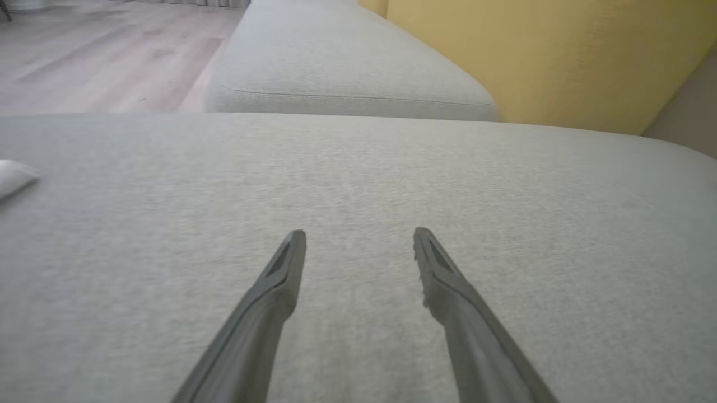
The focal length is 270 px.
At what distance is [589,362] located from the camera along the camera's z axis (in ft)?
0.388

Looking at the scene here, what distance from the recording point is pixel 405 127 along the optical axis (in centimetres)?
28.4

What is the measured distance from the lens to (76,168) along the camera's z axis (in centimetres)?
17.5

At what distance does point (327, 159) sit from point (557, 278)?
0.551 ft

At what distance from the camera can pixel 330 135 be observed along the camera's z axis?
25.0 cm

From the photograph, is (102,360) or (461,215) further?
(461,215)

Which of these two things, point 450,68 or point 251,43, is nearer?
point 251,43

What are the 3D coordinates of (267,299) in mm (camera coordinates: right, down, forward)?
(-25, 23, 74)

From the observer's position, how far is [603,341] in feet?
0.412

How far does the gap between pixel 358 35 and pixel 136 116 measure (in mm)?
542

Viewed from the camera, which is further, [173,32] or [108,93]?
[173,32]

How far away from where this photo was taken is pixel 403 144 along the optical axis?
248mm

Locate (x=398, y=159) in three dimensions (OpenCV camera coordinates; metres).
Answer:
(0.033, -0.044, 0.224)

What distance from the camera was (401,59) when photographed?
0.539m

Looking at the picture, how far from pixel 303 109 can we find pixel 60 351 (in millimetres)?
403

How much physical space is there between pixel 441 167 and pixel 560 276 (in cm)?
11.1

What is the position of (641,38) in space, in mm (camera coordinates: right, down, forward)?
(457, -284, 410)

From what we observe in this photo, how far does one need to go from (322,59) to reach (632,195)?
473mm

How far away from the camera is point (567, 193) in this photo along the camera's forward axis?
0.700ft

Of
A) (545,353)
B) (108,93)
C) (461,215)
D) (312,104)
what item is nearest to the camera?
(545,353)

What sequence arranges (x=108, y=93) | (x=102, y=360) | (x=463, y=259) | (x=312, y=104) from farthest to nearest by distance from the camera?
1. (x=108, y=93)
2. (x=312, y=104)
3. (x=463, y=259)
4. (x=102, y=360)

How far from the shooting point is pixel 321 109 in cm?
44.3

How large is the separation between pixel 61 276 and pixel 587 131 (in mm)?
537
